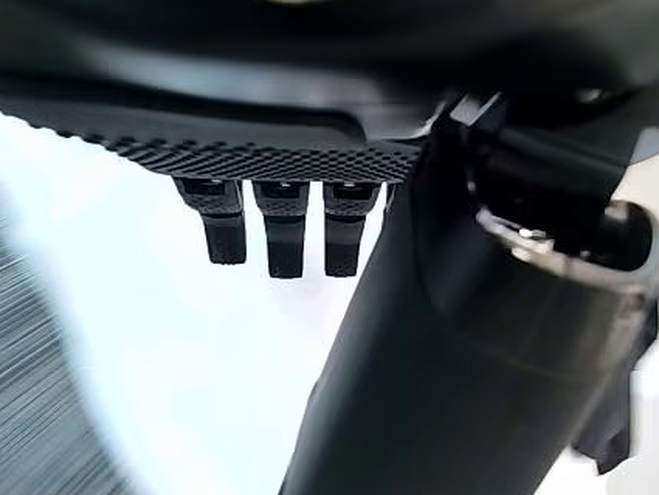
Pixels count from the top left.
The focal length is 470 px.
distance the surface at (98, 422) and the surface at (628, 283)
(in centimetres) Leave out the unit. 80
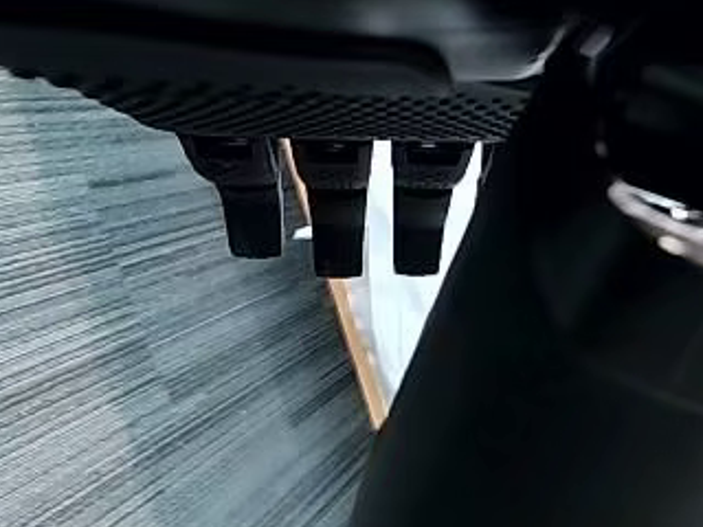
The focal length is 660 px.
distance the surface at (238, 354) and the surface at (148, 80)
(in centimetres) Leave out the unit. 91
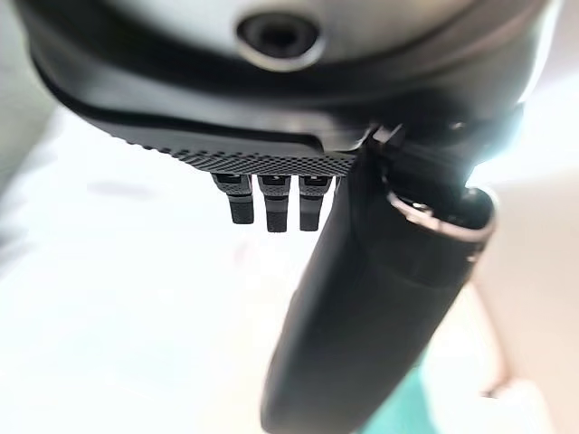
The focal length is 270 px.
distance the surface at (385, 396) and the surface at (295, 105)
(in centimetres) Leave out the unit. 7
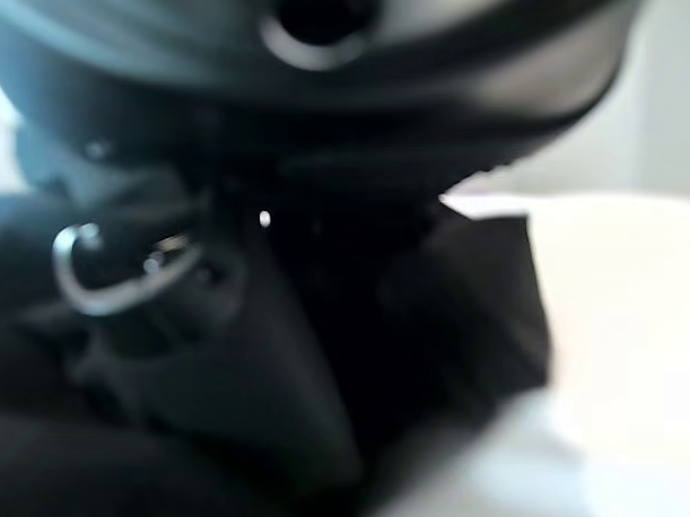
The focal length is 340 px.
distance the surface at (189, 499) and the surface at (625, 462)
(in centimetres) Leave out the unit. 12
